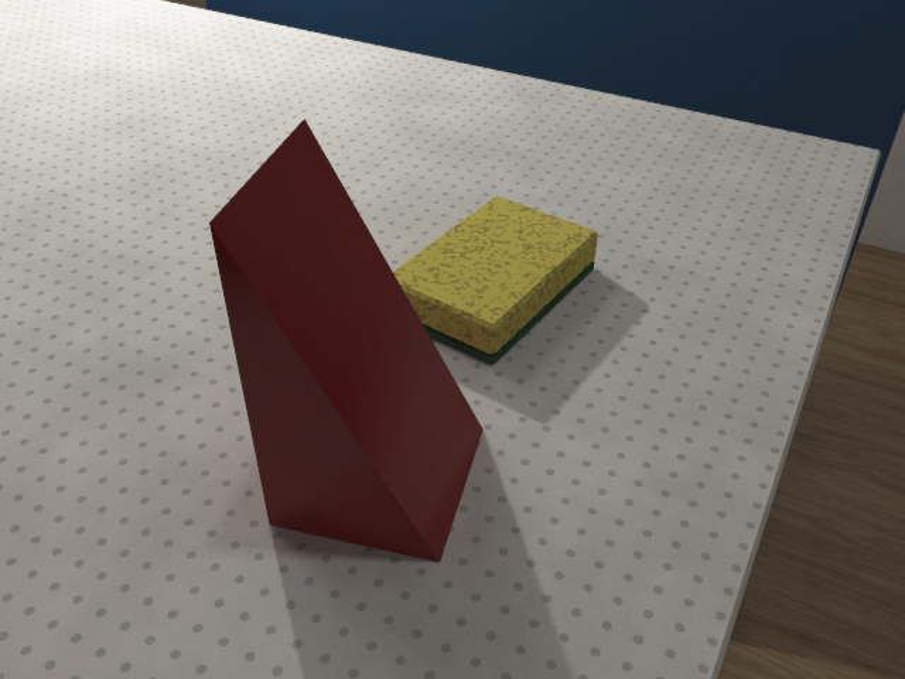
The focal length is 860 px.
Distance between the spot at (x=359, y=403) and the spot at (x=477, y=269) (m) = 0.157 metres
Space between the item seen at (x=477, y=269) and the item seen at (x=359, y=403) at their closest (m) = 0.044 metres
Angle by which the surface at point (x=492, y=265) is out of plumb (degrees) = 90°
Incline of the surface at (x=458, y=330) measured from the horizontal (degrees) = 89°
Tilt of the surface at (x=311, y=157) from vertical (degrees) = 27°
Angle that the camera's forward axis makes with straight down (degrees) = 51°
